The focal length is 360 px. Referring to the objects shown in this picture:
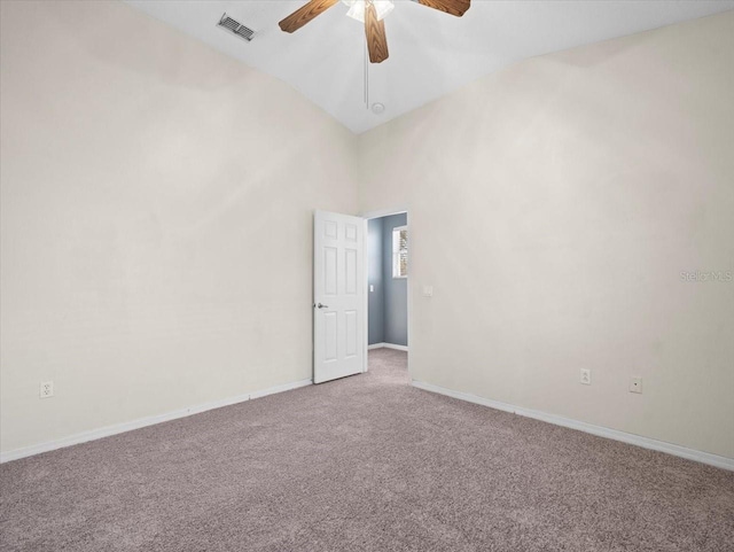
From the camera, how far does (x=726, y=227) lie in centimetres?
229

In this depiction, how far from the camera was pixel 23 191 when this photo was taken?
2.49m

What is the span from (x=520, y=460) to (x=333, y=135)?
13.0ft

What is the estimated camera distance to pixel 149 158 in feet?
10.0

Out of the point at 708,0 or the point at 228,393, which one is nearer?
the point at 708,0

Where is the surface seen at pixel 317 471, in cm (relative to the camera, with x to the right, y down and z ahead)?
(-31, 123, 225)

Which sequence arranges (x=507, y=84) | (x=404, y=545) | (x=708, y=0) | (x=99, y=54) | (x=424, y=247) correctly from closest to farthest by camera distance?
1. (x=404, y=545)
2. (x=708, y=0)
3. (x=99, y=54)
4. (x=507, y=84)
5. (x=424, y=247)

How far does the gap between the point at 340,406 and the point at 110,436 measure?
6.10 feet

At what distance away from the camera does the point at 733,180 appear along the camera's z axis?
227 cm

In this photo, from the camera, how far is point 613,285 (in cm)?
272

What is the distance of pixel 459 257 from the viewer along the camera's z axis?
3.72 metres

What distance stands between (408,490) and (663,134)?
2914 mm

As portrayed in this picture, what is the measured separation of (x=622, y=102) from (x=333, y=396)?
3579 mm

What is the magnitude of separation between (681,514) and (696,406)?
91 cm

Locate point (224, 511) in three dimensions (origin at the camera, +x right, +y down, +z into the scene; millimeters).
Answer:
(-743, 1223, 1860)

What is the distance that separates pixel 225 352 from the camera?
3.53 metres

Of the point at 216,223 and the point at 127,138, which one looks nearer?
the point at 127,138

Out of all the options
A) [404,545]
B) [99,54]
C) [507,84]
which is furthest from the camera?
[507,84]

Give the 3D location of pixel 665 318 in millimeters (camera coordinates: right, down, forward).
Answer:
(2087, 296, 2498)

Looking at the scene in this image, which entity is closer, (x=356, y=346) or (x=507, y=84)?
(x=507, y=84)

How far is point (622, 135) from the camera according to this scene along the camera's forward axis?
8.79ft

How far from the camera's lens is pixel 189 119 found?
329cm

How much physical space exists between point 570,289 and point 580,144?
1178 mm
